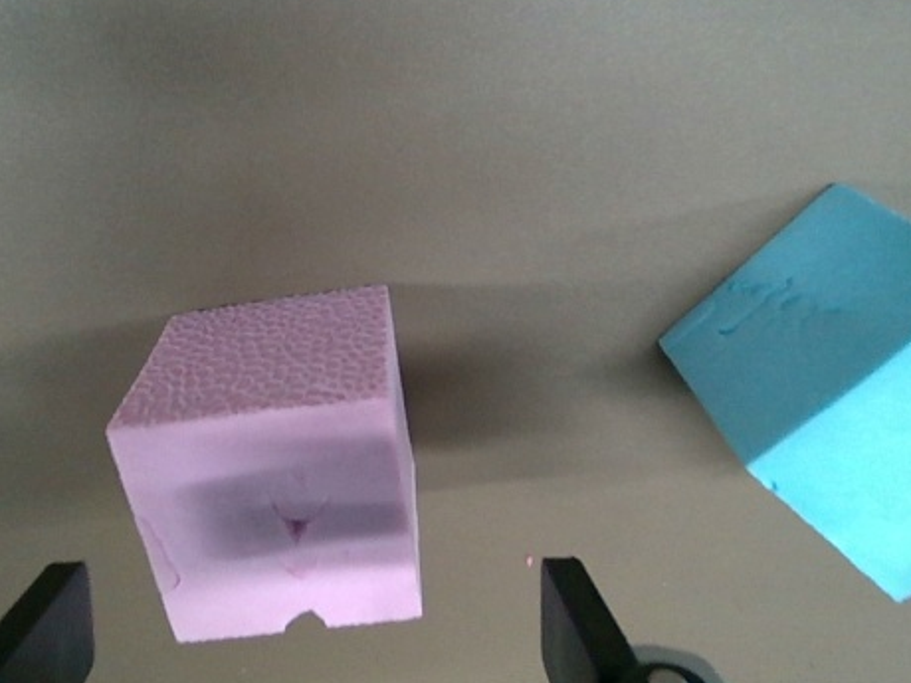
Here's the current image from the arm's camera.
**Does the light blue block at 842,357 appear on the left or right relative to the tool tip?**
Right

**How far would my fingertips travel in a straight line to get to the pink block at 260,446?**
Approximately 1.2 inches

**by how far is the light blue block at 842,357 above or below the gripper axis in the wrist cam image**
1.8 inches up

